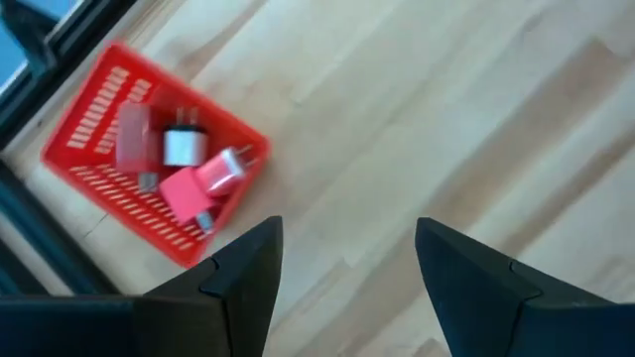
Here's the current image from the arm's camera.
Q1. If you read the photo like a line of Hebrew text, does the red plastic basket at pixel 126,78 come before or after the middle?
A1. after

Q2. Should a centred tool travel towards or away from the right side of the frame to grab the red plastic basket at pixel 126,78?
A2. away from

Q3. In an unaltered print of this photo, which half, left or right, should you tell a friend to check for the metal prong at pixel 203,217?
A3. left

